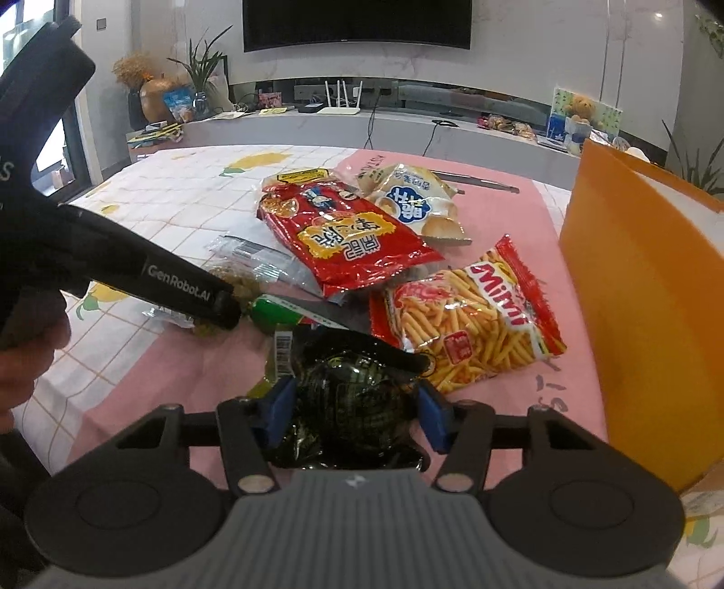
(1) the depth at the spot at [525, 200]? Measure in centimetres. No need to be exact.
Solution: Roughly 38 centimetres.
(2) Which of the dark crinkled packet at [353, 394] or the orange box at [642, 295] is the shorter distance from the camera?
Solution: That's the dark crinkled packet.
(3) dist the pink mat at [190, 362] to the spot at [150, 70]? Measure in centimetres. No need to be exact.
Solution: Approximately 260 centimetres.
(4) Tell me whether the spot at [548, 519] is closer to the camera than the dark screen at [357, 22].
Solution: Yes
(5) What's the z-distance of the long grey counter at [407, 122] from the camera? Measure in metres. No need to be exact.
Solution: The depth is 1.31 metres.
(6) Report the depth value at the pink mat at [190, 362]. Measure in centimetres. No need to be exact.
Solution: Close to 18 centimetres.
